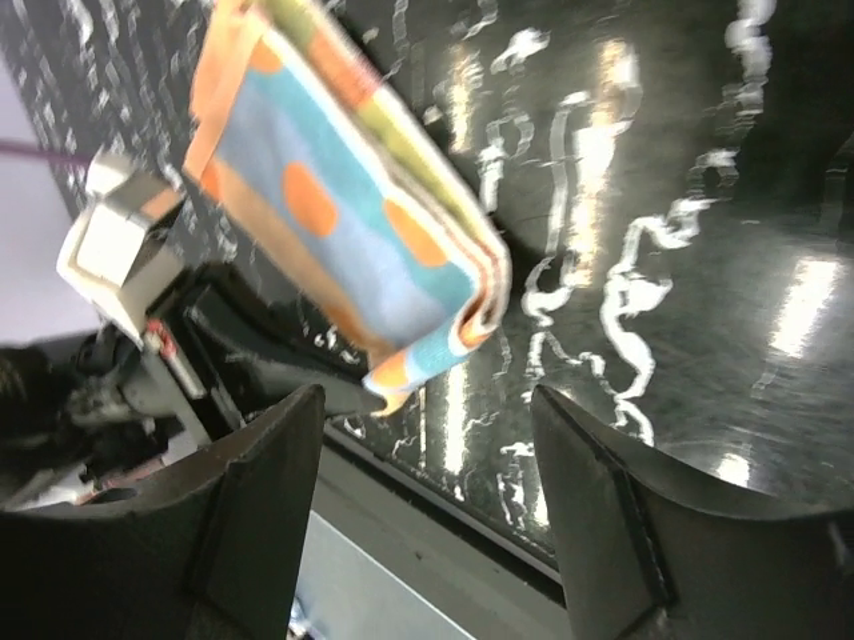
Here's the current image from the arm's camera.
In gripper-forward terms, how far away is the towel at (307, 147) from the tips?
17.2 cm.
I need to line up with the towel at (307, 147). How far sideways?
Left 6.4 cm.
